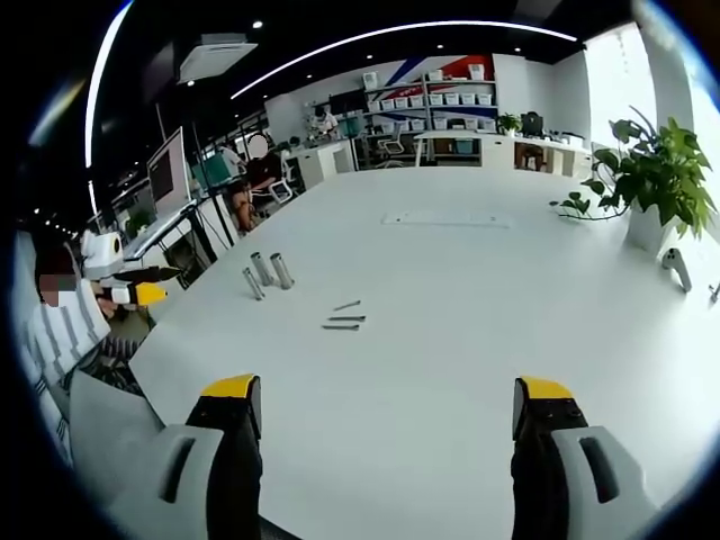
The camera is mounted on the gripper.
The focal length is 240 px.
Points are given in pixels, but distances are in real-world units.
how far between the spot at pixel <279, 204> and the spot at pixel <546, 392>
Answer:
2.624 m
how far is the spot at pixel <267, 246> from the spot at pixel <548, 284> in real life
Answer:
0.610 m
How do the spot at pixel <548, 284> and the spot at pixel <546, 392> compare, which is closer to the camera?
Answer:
The spot at pixel <546, 392>
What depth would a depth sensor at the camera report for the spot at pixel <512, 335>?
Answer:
0.247 m
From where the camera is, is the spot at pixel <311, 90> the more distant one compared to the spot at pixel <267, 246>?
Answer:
Yes
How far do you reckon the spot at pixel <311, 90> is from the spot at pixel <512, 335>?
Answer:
6.203 m
